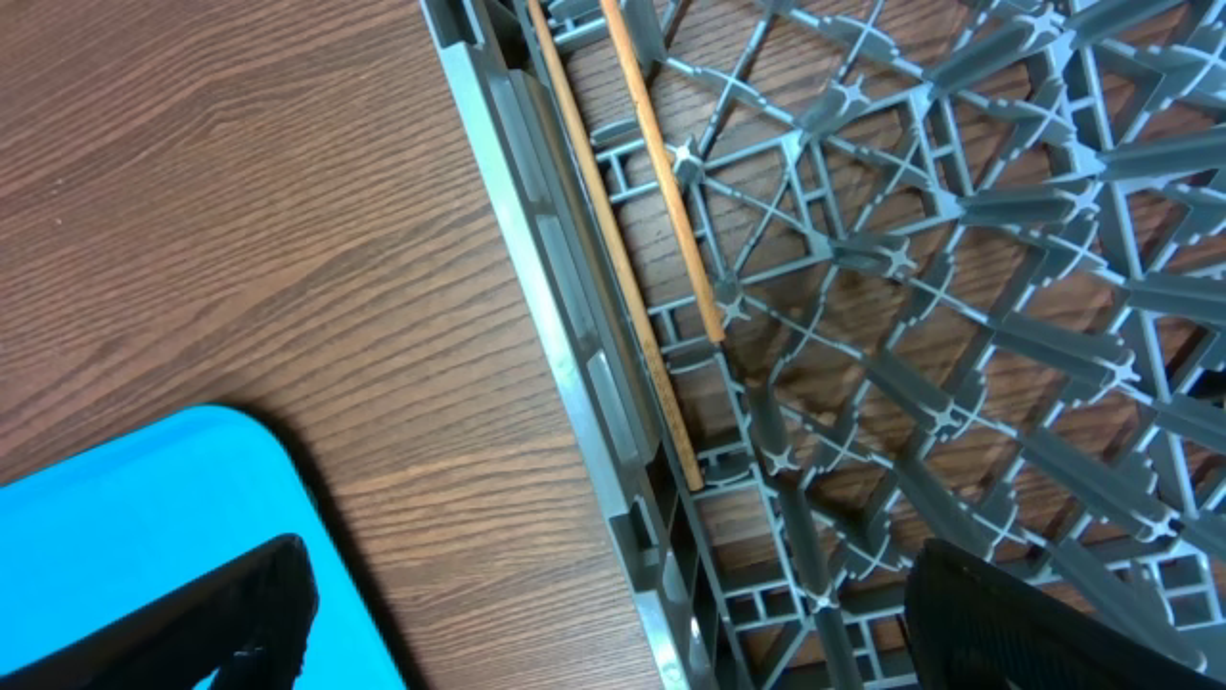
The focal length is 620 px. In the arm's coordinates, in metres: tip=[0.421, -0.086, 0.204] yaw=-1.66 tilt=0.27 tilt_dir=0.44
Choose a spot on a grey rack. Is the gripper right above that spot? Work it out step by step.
Grey rack: at (1142, 574)
Spot straight below the gripper: (668, 335)
Gap right in the image ≈ 0.212 m
Gap up in the image ≈ -0.100 m
Image right, in the arm's axes = (cos(yaw), sin(yaw)) = (cos(-1.66), sin(-1.66)) = (-0.089, -0.996)
Image up, in the arm's axes = (-sin(yaw), cos(yaw)) = (0.996, -0.089)
Move = gap right × image right + gap up × image up = 0.212 × (-0.089, -0.996) + (-0.100) × (0.996, -0.089) = (-0.118, -0.202) m
Target = tip + move = (0.421, -0.086) + (-0.118, -0.202) = (0.303, -0.288) m
Distance to move = √((-0.118)² + (-0.202)²) = 0.234 m
Lined up (within 0.02 m)? 0.234 ≥ 0.02, so no
